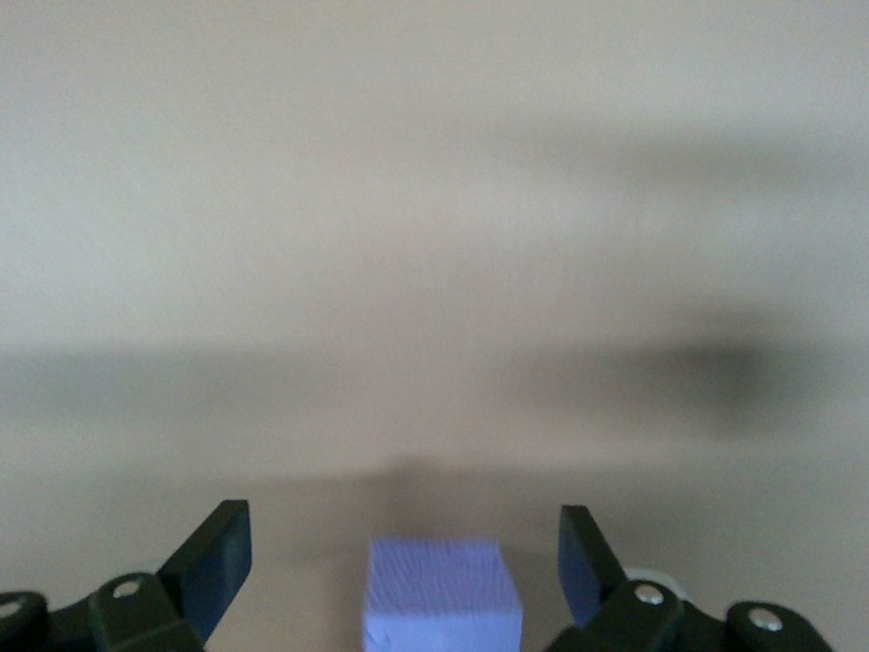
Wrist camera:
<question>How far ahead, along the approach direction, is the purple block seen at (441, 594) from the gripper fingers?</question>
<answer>32 millimeters</answer>
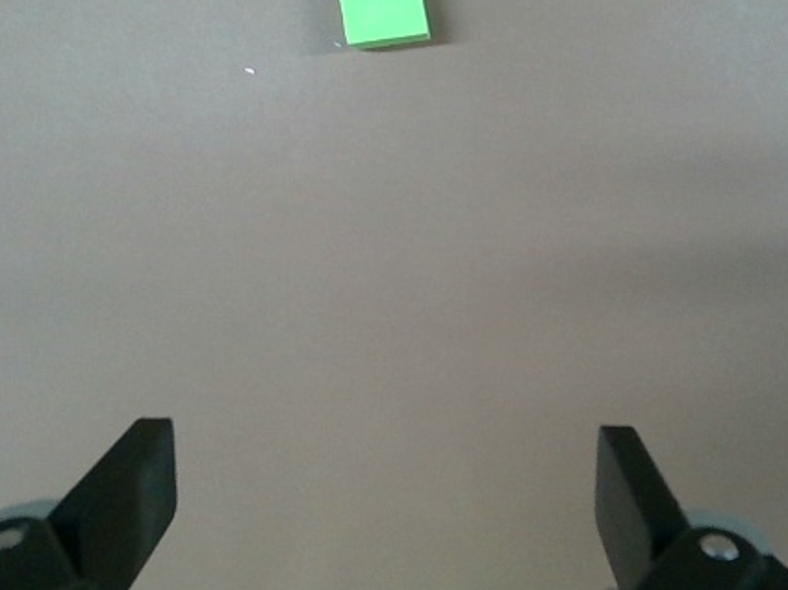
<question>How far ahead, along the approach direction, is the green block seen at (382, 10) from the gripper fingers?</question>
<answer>375 millimeters</answer>
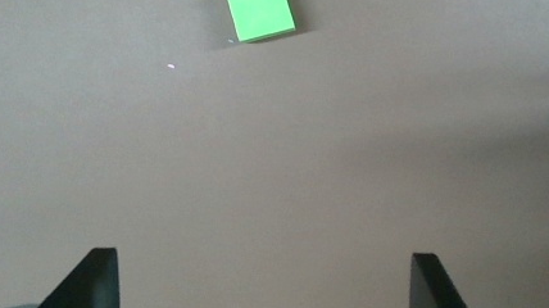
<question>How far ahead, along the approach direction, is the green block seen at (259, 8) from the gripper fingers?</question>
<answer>364 millimeters</answer>
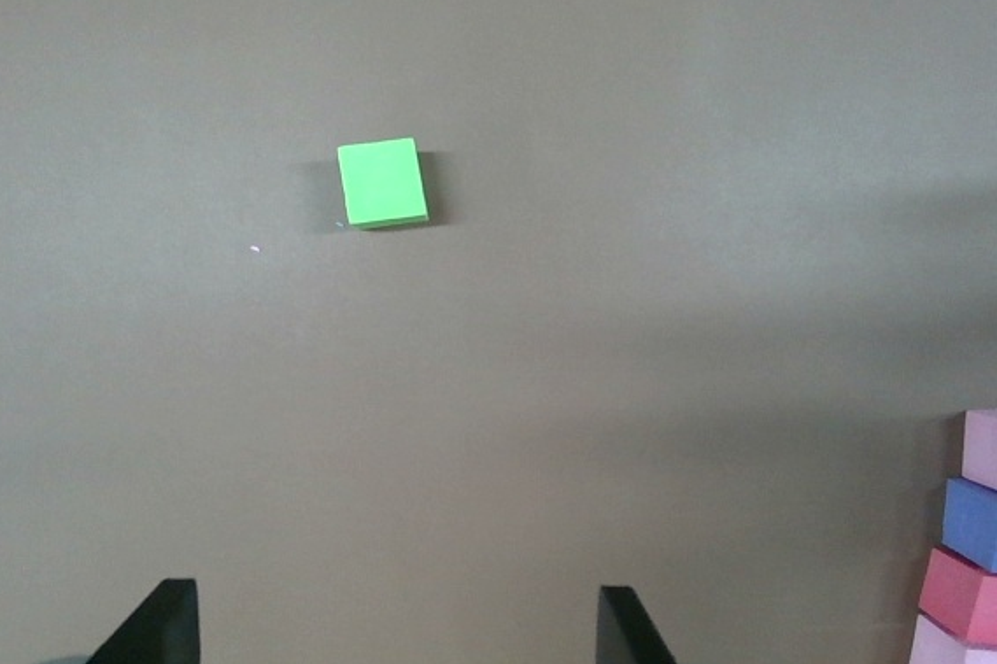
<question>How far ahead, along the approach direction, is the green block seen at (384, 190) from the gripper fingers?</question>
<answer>368 millimeters</answer>
